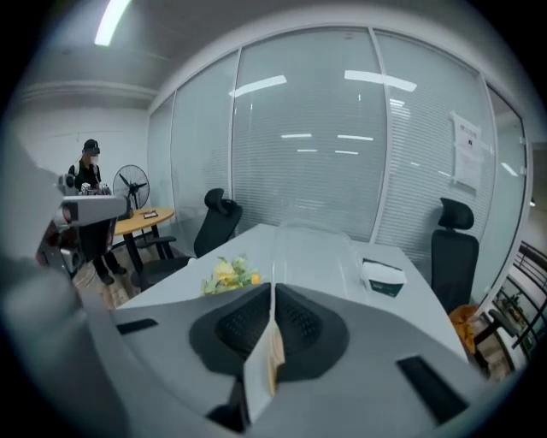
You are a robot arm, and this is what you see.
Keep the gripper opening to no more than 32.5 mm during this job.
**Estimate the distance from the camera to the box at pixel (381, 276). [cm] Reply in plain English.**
The box at pixel (381, 276) is at a depth of 32.7 cm.

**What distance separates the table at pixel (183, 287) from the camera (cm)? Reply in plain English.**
The distance between the lens and the table at pixel (183, 287) is 34.8 cm.

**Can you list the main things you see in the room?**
Tables, office chairs, a fan, flowers, a tissue box, a person

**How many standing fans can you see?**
There is one standing fan.

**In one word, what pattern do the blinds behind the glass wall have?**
Striped

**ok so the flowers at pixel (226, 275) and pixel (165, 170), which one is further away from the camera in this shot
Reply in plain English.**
Of the flowers at pixel (226, 275) and pixel (165, 170), the one with the larger depth is pixel (165, 170).

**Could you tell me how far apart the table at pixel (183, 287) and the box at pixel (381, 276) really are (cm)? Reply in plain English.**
Measured point to point, the table at pixel (183, 287) and the box at pixel (381, 276) are 65.2 cm apart.

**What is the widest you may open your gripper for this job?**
32.5 mm

